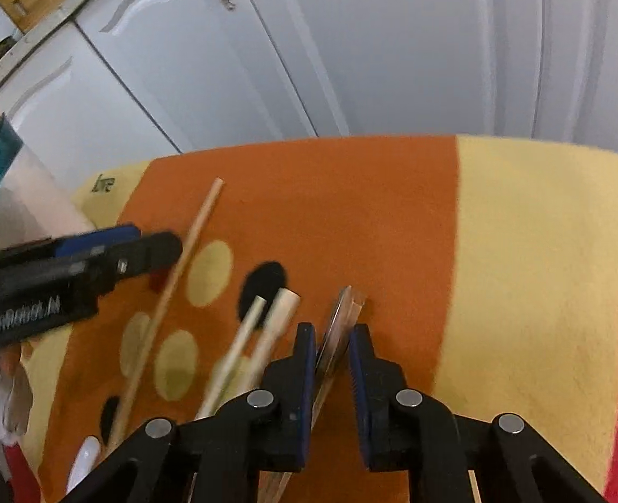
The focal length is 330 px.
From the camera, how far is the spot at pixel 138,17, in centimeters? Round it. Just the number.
48
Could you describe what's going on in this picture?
A dark gripper with two fingers reaches over an orange and yellow patterned cloth, with a thin, stick-like object between its fingers. Other slender, light-coloured sticks lie nearby, and part of another black device shows at the left. Pale cabinet-style doors fill the background.
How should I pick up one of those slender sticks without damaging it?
Grip it gently near the middle and avoid bending it.
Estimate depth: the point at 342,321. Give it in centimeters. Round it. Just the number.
13
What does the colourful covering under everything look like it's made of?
It looks like soft fabric.
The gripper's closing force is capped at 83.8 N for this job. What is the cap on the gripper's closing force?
83.8 N
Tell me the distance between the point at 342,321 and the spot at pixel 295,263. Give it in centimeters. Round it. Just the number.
5
